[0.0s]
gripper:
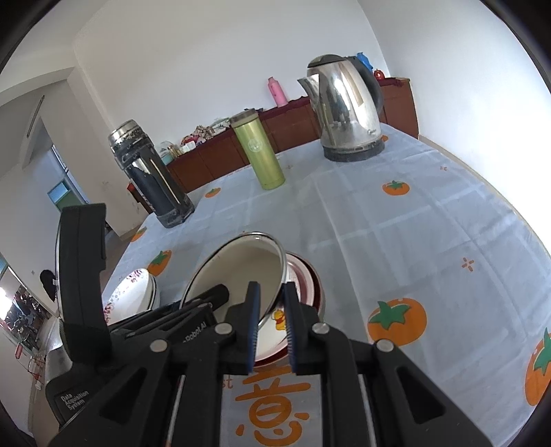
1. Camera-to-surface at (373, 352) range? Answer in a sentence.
Relative to the camera, the surface at (373, 352) sits at a depth of 2.5 in.
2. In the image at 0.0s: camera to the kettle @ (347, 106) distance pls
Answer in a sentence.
Seen from the camera, the kettle @ (347, 106) lies at a depth of 14.5 in.
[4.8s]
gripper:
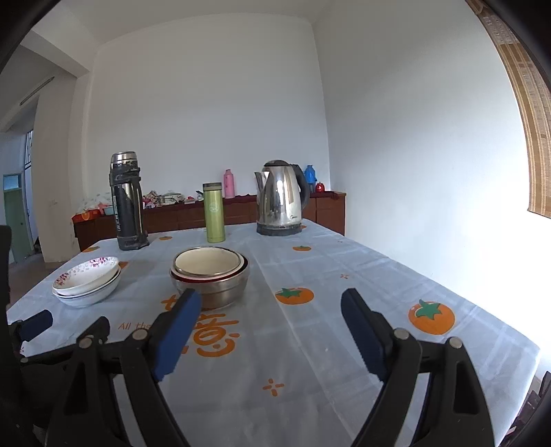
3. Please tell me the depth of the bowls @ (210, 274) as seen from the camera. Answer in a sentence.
The camera depth at the bowls @ (210, 274) is 10.8 in.
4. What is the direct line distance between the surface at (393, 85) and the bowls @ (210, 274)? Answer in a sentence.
A straight line from the surface at (393, 85) to the bowls @ (210, 274) would be 84.3 in long.
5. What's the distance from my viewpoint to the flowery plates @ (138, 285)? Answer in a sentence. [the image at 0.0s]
The distance from the camera to the flowery plates @ (138, 285) is 14.5 in.
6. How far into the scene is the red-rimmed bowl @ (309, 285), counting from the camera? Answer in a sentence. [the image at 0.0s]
The red-rimmed bowl @ (309, 285) is at a depth of 6.9 in.
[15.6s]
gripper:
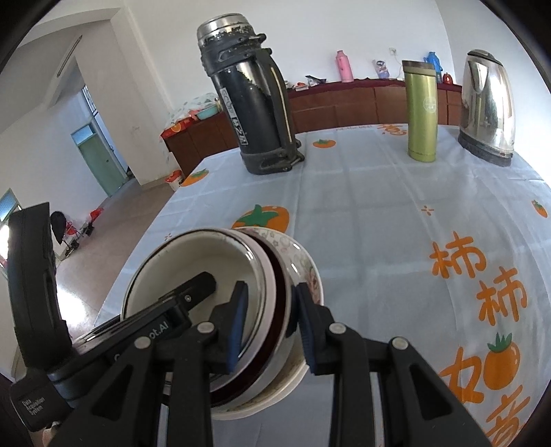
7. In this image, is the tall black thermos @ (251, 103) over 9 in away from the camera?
Yes.
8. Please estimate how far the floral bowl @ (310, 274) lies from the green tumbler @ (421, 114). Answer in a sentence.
A string stretched from the floral bowl @ (310, 274) to the green tumbler @ (421, 114) would measure 13.1 in.
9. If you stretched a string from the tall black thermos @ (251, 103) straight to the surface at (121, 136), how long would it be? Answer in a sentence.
The segment joining the tall black thermos @ (251, 103) and the surface at (121, 136) has a length of 149.5 in.
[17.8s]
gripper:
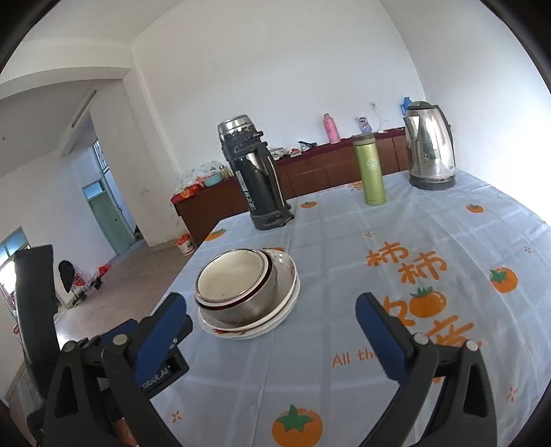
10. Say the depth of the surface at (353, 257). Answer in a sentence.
The distance from the camera to the surface at (353, 257) comes out to 14.5 in.
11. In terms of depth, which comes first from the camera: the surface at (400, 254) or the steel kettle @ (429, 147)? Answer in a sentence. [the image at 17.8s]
Of the surface at (400, 254) and the steel kettle @ (429, 147), the shallower in depth is the surface at (400, 254).
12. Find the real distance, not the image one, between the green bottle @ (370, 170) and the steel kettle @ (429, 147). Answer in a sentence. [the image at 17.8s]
The 3D distance between the green bottle @ (370, 170) and the steel kettle @ (429, 147) comes to 8.3 in.
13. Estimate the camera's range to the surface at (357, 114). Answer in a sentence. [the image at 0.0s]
The camera depth at the surface at (357, 114) is 14.8 in.
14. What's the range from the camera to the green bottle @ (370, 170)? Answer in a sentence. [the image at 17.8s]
The green bottle @ (370, 170) appears at a camera distance of 18.5 in.
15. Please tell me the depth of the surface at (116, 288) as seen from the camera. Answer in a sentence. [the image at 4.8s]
The depth of the surface at (116, 288) is 13.8 in.
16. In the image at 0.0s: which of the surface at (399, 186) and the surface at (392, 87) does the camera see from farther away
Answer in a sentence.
Of the pair the surface at (399, 186) and the surface at (392, 87), the one farther out is the surface at (392, 87).
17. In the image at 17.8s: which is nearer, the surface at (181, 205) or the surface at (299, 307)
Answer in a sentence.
Looking at the surface at (181, 205) and the surface at (299, 307), the camera sits closer to the surface at (299, 307).
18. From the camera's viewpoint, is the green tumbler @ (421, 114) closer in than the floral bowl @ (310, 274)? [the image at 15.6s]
No.
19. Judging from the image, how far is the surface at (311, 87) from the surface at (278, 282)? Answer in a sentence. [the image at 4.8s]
Taking depth into account, the surface at (311, 87) and the surface at (278, 282) are 124.3 in apart.
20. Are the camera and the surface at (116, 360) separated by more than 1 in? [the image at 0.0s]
Yes.
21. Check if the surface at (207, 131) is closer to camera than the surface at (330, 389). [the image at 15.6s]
No.
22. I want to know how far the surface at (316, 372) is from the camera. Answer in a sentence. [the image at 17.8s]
Seen from the camera, the surface at (316, 372) lies at a depth of 8.1 in.
